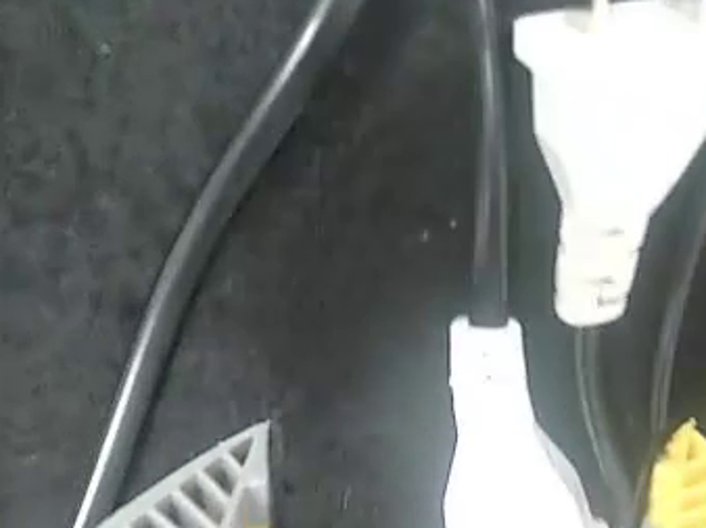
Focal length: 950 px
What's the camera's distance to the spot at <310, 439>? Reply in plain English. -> From the lens, the spot at <310, 439> is about 5.2 in away.
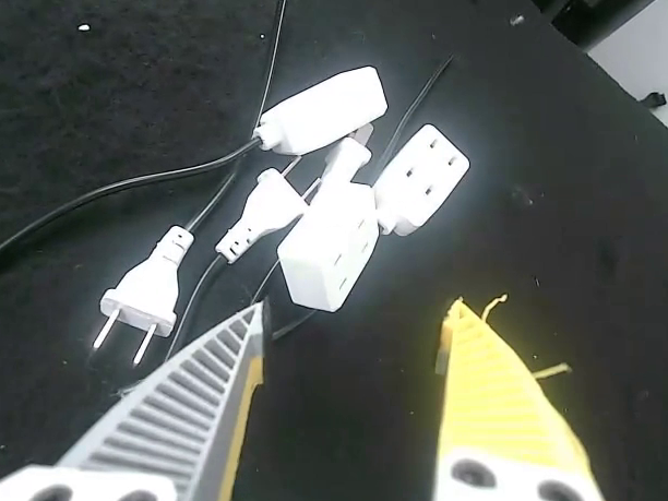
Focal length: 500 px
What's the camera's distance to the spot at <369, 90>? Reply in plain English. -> From the lens, the spot at <369, 90> is about 8.3 in away.
